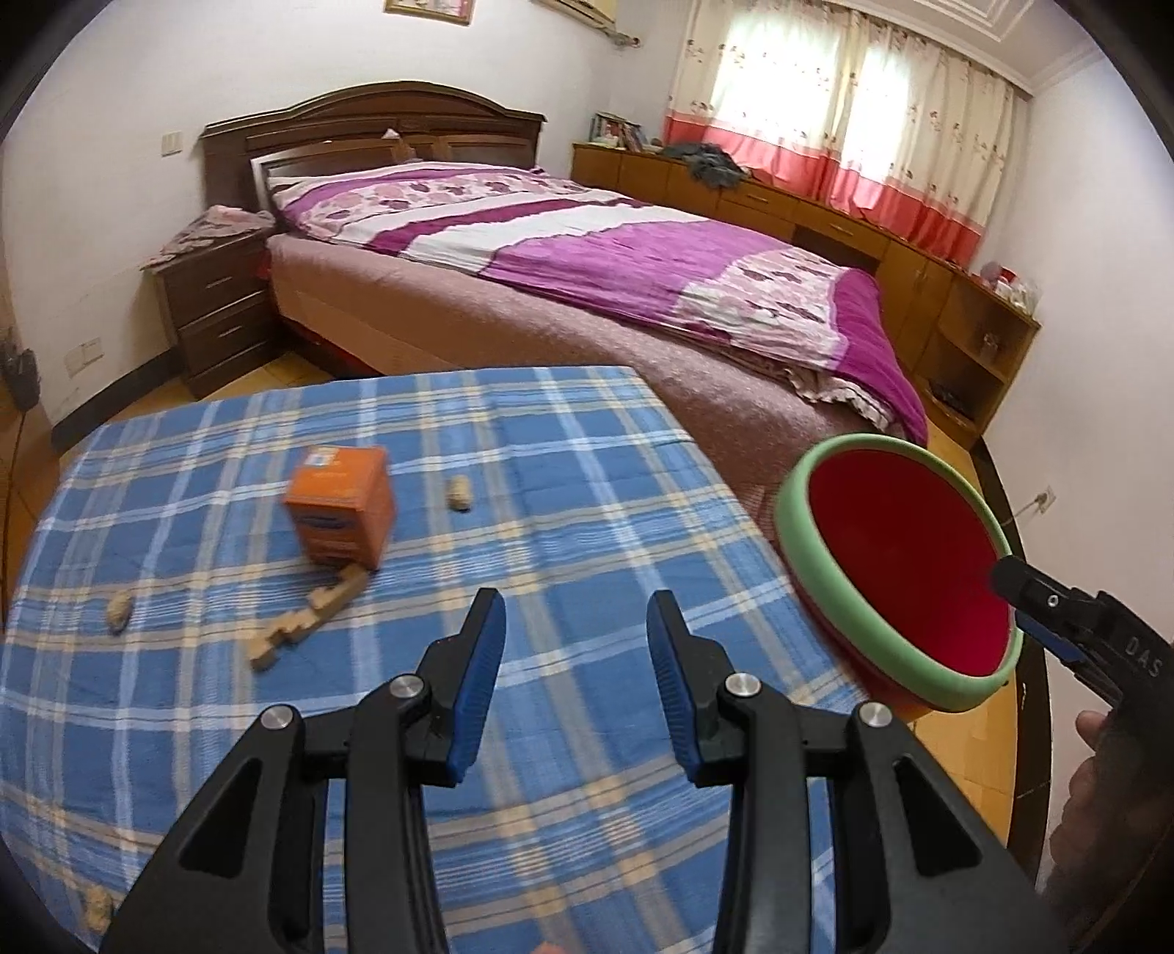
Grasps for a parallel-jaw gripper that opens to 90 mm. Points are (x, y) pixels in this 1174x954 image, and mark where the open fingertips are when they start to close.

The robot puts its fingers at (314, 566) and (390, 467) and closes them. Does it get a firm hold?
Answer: Yes

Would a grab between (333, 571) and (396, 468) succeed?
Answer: Yes

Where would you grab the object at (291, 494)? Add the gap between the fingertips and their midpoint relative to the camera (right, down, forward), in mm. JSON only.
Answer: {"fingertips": [[272, 509], [413, 546]], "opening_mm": 89, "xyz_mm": [-125, 21, 206]}

